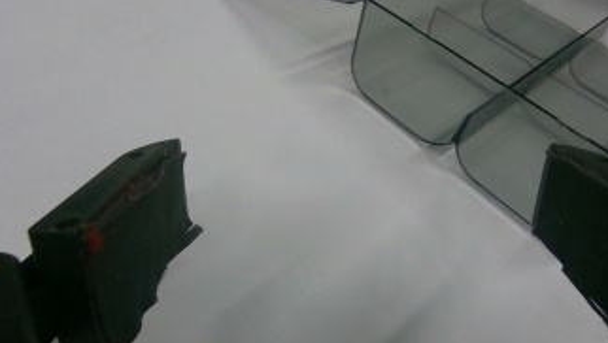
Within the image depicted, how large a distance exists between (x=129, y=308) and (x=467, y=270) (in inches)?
4.24

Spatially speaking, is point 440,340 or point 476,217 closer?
point 440,340

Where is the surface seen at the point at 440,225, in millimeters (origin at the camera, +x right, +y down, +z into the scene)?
(50, 20, 148)

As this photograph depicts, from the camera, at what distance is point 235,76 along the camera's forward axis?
0.186m

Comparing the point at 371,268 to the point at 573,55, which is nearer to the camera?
the point at 371,268

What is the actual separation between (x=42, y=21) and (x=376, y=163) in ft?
0.558

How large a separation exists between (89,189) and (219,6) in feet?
0.581

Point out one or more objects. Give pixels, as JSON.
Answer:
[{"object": "box", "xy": [527, 83]}]

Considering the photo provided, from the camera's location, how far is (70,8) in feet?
0.666

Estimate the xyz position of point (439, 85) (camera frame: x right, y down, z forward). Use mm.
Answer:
(52, -33, 153)

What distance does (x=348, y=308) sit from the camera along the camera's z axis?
12.5 centimetres

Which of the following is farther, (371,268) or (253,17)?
(253,17)

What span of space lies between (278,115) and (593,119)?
0.159 meters

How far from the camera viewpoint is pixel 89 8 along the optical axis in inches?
8.07

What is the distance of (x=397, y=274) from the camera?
13.4cm

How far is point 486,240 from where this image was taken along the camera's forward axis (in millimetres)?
146

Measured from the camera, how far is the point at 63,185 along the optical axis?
139mm

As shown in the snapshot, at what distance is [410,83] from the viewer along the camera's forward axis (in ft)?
0.532
